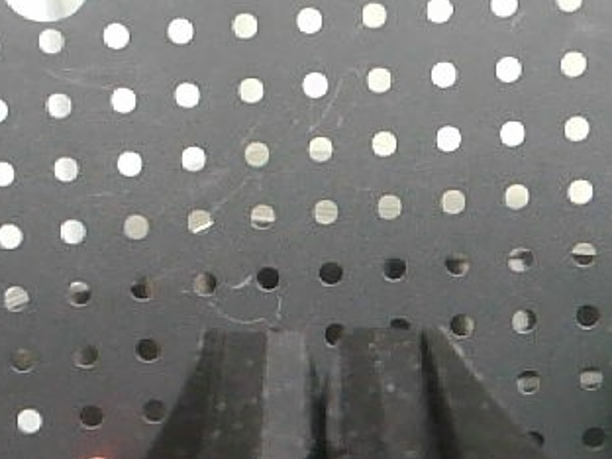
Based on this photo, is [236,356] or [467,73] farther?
[467,73]

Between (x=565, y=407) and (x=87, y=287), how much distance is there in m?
0.12

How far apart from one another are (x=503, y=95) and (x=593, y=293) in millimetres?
55

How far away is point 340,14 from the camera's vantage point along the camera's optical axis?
0.770 feet

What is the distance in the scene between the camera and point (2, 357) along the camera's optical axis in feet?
0.82

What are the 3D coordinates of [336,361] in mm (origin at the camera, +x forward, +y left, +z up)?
(108, -3, -14)

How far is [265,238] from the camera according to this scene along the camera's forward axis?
0.803 ft

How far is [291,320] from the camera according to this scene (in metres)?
0.25

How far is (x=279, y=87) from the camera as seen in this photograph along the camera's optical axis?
23.8cm

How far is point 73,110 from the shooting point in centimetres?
24.0

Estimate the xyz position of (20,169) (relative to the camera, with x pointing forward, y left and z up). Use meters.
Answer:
(0.242, 0.071, 0.015)

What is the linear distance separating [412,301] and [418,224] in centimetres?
2.0

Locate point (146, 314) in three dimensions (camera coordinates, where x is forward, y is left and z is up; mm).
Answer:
(249, 40, -21)

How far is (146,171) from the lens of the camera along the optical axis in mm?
242

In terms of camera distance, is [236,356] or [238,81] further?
[238,81]

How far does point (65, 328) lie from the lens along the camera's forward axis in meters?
0.25

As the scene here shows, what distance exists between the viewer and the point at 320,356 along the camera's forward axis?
0.804 feet

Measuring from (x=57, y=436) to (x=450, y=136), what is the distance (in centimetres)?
12.5

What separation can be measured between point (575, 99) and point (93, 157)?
0.12 metres

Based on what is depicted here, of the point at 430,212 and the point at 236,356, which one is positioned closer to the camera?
the point at 236,356

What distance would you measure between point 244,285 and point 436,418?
0.15 m
